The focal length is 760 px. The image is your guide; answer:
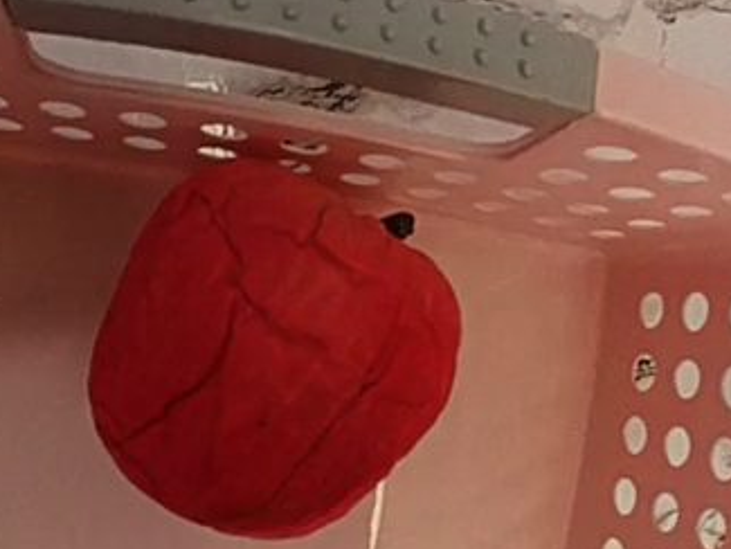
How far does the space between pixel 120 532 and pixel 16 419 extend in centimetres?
3.5

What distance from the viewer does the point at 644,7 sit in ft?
0.67

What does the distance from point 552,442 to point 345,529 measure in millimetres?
57

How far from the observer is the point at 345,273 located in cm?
11.3

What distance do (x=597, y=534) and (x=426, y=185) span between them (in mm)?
96

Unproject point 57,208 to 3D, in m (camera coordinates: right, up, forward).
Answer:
(-0.068, 0.015, 0.159)

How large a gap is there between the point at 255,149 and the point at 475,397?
8.2cm

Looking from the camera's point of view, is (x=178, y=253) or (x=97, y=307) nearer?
(x=178, y=253)

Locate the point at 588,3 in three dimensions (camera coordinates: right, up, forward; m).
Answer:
(0.062, 0.076, 0.198)

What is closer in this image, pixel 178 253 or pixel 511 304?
pixel 178 253

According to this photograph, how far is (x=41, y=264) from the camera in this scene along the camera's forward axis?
0.16m

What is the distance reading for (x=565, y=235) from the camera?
0.573 feet

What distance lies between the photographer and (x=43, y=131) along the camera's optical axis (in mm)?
140

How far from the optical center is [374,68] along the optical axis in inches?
3.82

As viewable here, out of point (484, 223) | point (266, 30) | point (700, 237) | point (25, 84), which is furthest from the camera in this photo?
point (484, 223)

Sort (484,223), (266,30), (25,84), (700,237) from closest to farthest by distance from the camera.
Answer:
(266,30) → (25,84) → (700,237) → (484,223)

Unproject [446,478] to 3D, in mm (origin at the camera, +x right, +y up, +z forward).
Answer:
(20, -49, 179)

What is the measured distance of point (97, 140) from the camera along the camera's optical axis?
0.14 metres

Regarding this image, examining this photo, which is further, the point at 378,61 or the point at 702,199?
the point at 702,199

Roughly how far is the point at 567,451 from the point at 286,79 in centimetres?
11.6

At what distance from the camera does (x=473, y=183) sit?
0.473ft

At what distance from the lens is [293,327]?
0.366 ft
